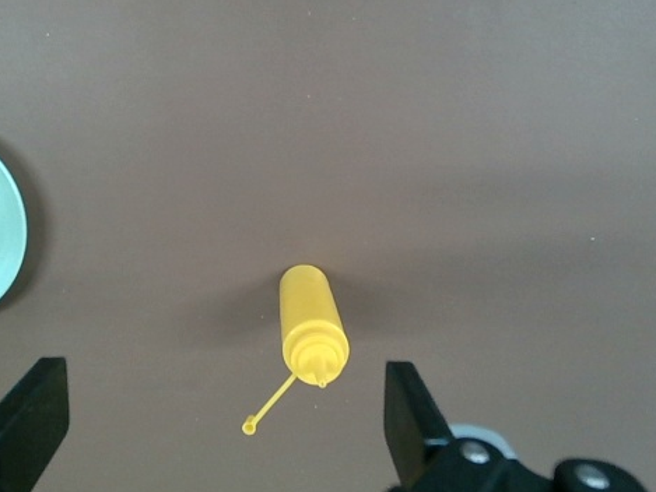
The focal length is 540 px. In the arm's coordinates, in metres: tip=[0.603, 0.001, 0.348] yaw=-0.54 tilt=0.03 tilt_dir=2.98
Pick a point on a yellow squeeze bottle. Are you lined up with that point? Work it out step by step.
Yellow squeeze bottle: pixel (314, 340)
Going straight down, the gripper lands at: (260, 192)
Error right in the image: about 0.040 m
Error up in the image: about -0.084 m
Image right, in the arm's axes = (cos(yaw), sin(yaw)) = (cos(-0.54), sin(-0.54)) = (0.858, -0.514)
Image up, in the arm's axes = (-sin(yaw), cos(yaw)) = (0.514, 0.858)
Move = error right * image right + error up * image up = 0.040 * (0.858, -0.514) + (-0.084) * (0.514, 0.858) = (-0.009, -0.093) m
Target = tip + move = (0.603, 0.001) + (-0.009, -0.093) = (0.594, -0.092) m
Length of the move = sqrt((-0.009)^2 + (-0.093)^2) = 0.093 m
Lined up (within 0.02 m)? 0.093 >= 0.02, so no
